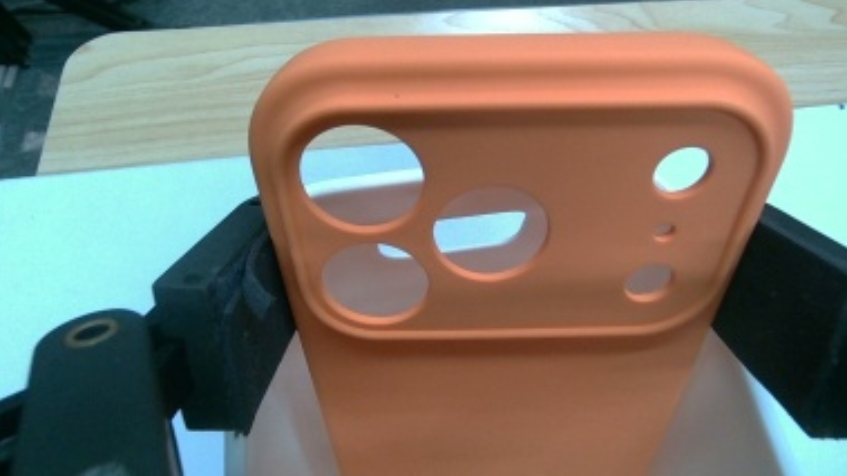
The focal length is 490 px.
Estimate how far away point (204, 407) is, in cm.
6.9
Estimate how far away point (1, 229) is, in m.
0.195
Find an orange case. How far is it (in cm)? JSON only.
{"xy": [564, 363], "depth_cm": 8.9}
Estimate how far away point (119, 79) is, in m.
0.255
